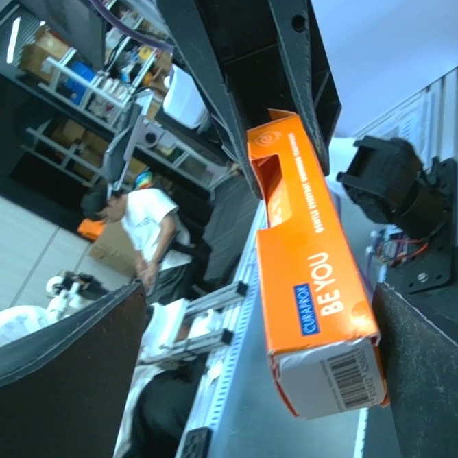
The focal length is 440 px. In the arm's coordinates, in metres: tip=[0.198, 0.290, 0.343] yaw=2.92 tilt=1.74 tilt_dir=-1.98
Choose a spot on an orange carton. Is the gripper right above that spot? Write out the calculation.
Orange carton: pixel (322, 330)
Where the gripper would land: right of the picture
Offset right in the picture ≈ 0.016 m (measured in the arm's xy plane; from this camera angle, the point appears left of the landing spot)
Offset up in the picture ≈ -0.023 m
Picture right, in the arm's axes = (cos(yaw), sin(yaw)) = (cos(2.92), sin(2.92)) = (-0.976, 0.220)
Picture up, in the arm's axes = (-sin(yaw), cos(yaw)) = (-0.220, -0.976)
Move = offset right · picture right + offset up · picture up = 0.016 · (-0.976, 0.220) + (-0.023) · (-0.220, -0.976) = (-0.011, 0.026) m
New position = tip + move = (0.198, 0.290) + (-0.011, 0.026) = (0.187, 0.316) m
Distance to move = √((-0.011)² + 0.026²) = 0.028 m
Lined up (within 0.02 m)? 0.028 ≥ 0.02, so no
